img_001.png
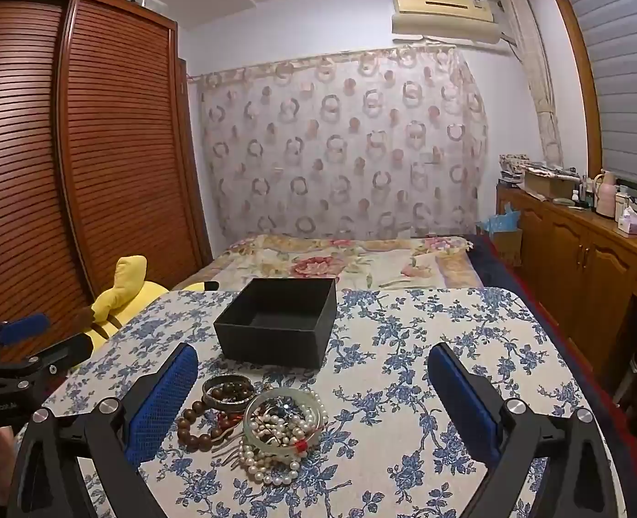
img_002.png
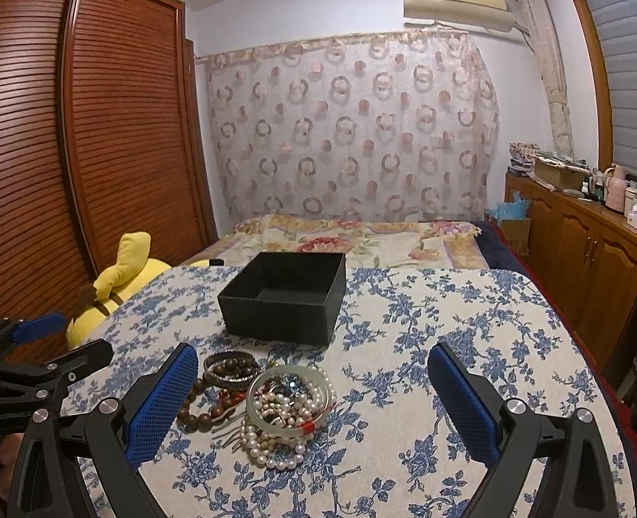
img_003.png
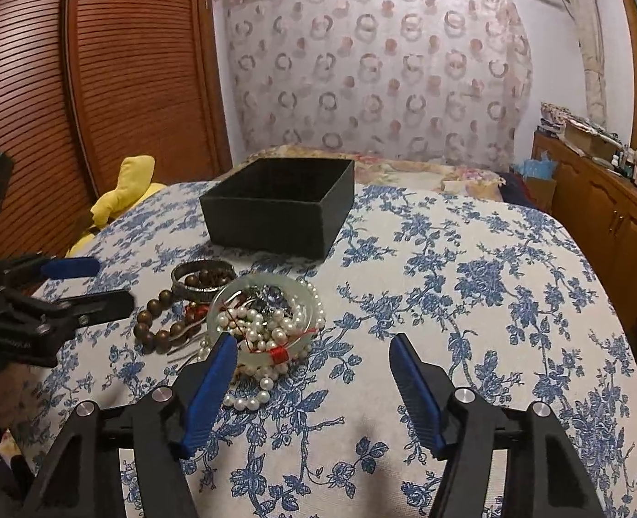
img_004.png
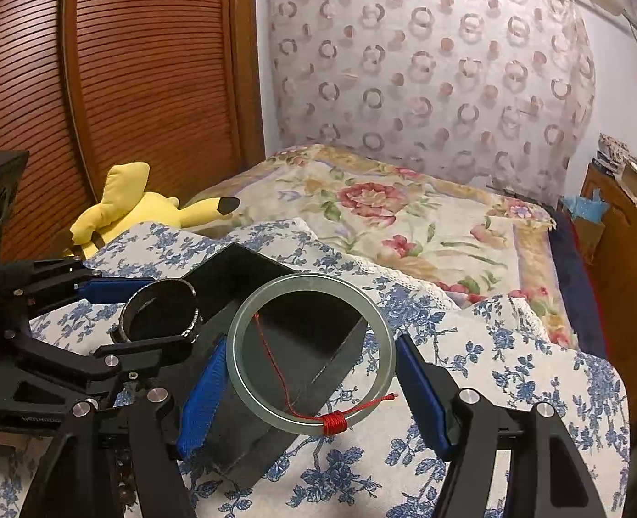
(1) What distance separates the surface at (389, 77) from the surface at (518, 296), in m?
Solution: about 1.599 m
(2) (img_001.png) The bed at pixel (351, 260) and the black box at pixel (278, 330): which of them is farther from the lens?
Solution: the bed
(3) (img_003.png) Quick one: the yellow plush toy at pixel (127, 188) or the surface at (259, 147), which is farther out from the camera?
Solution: the surface at (259, 147)
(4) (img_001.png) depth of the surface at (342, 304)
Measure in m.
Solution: about 0.438 m
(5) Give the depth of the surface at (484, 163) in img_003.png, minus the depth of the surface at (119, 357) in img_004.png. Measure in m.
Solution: 1.683 m
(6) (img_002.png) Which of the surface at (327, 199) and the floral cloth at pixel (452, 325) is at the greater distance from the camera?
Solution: the surface at (327, 199)
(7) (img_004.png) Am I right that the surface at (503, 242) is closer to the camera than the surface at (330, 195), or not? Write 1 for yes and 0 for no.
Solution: 1
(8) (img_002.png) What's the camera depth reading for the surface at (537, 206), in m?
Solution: about 1.392 m
